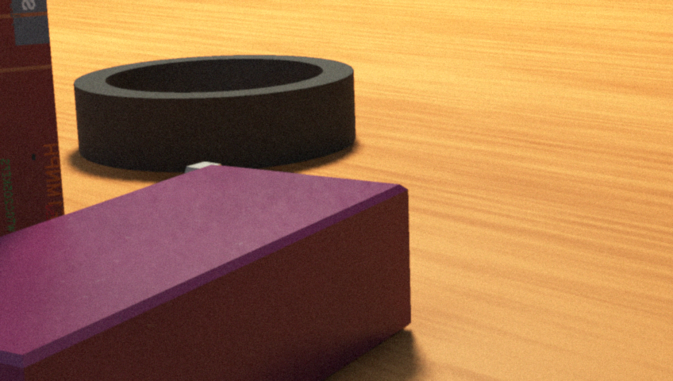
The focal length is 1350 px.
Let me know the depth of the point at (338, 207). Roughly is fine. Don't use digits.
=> two hundred fifty-five millimetres
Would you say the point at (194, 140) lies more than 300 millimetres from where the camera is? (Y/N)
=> Y
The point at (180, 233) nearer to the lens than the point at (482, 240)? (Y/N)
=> Y
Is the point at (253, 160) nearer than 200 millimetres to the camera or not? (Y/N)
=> N
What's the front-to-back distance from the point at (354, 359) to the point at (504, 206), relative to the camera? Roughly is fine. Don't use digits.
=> one hundred fifteen millimetres
